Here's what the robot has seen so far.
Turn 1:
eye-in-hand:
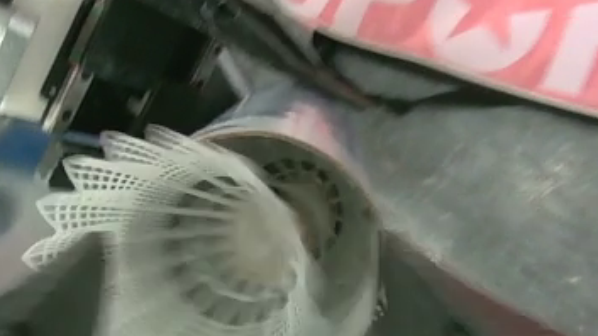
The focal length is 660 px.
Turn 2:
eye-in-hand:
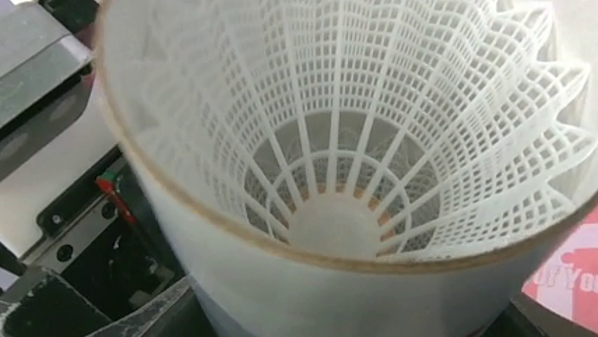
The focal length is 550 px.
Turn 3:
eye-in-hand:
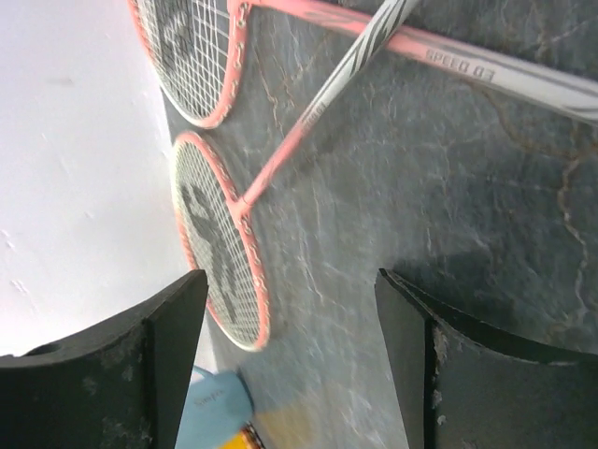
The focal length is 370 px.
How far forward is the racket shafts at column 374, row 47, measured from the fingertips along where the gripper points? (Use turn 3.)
about 2.2 cm

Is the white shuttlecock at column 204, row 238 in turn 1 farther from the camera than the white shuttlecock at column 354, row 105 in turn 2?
yes

